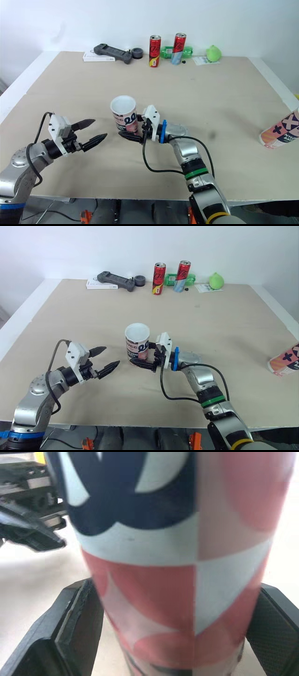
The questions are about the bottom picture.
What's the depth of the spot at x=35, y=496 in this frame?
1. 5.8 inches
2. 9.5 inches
1.
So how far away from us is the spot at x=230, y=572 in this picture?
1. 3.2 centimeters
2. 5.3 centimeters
2.
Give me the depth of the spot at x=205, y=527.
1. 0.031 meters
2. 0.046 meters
2.
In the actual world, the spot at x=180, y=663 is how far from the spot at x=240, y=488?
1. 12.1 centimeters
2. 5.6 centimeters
2.
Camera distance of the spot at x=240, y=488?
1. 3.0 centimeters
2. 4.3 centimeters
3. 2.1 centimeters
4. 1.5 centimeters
2.
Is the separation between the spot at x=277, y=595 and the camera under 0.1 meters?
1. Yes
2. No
1.
